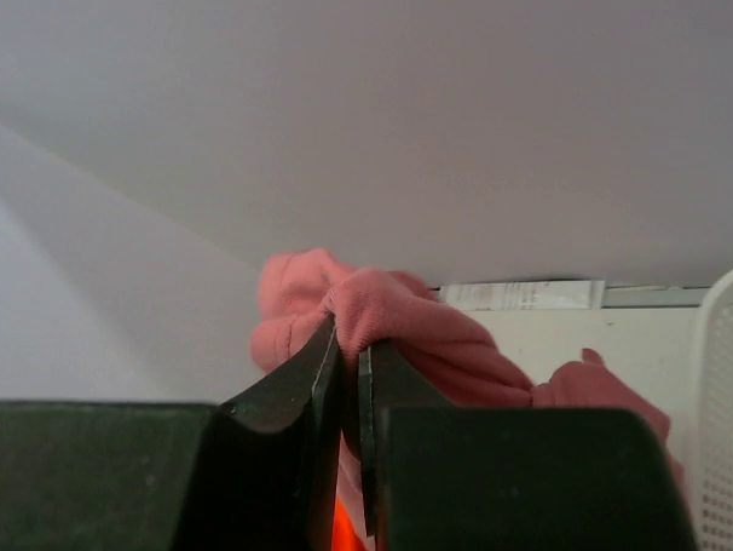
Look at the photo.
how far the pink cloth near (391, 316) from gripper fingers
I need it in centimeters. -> 2.9 cm.
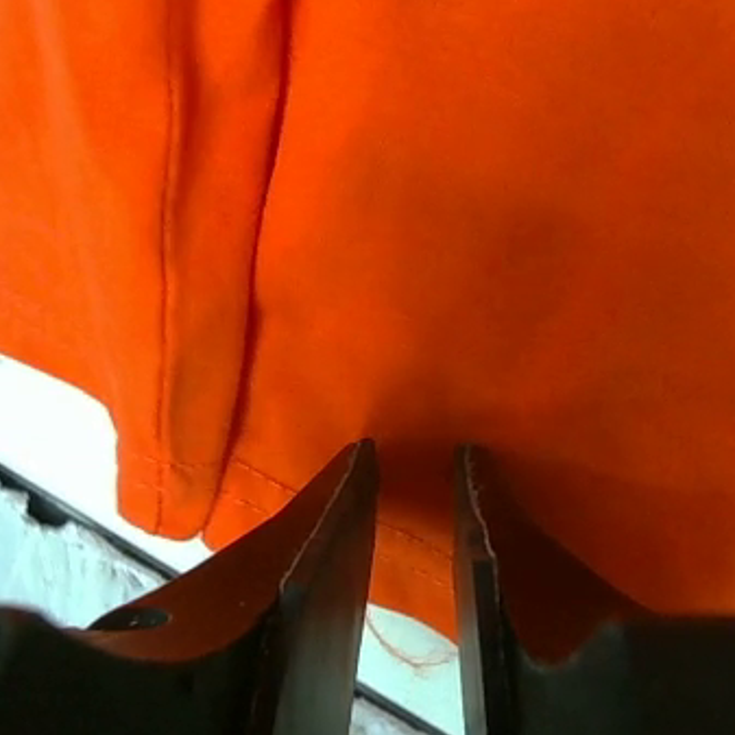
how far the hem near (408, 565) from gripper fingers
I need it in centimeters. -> 2.6 cm.
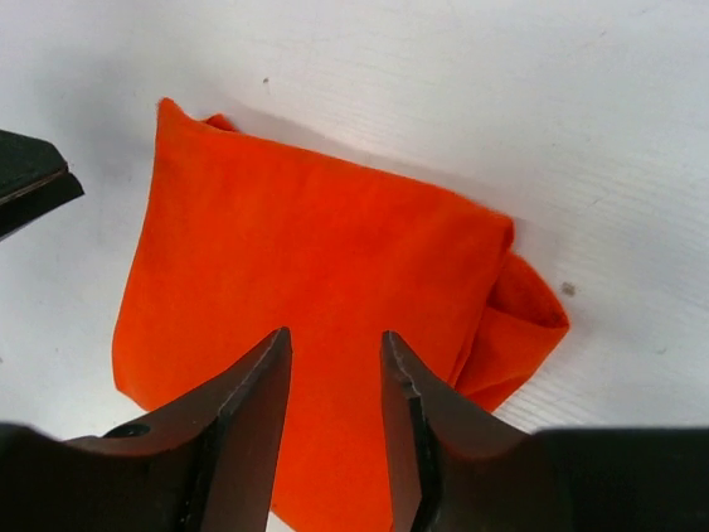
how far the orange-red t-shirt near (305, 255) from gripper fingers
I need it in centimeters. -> 11.3 cm.
